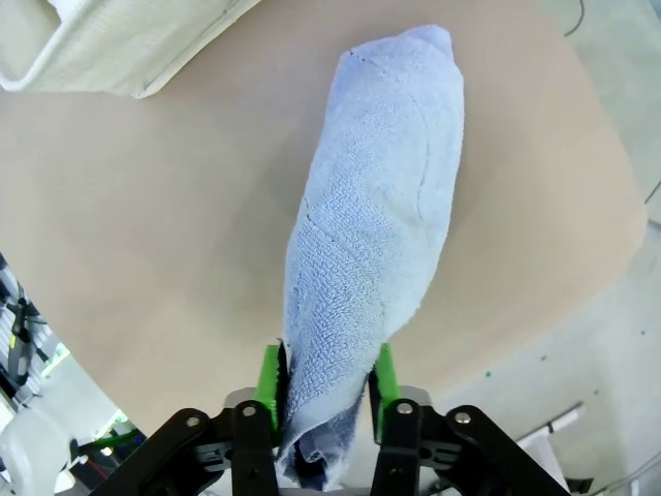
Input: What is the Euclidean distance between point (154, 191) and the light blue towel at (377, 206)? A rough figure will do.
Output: approx. 22 centimeters
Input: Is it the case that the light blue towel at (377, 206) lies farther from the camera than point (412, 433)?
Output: yes
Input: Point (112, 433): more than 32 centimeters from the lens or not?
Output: yes
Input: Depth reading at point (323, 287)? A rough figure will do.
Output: approx. 13 centimeters
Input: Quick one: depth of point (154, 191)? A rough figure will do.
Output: approx. 29 centimeters
